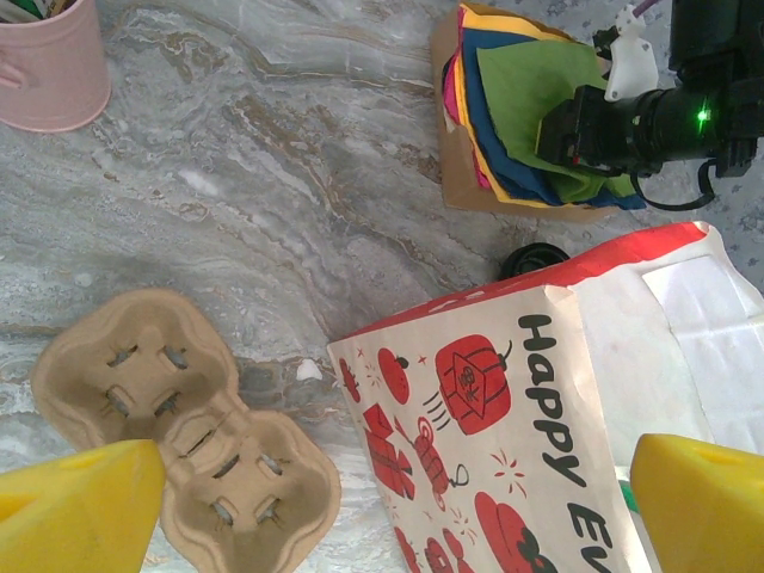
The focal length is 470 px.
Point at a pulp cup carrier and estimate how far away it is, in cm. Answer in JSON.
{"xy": [180, 431], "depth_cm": 29.6}
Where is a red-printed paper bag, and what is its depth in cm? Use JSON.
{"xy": [537, 406], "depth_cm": 18.8}
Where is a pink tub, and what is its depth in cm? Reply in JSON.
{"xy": [47, 59], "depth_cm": 27.8}
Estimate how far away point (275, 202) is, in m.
0.409
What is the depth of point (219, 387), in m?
0.323
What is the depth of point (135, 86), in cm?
37.9
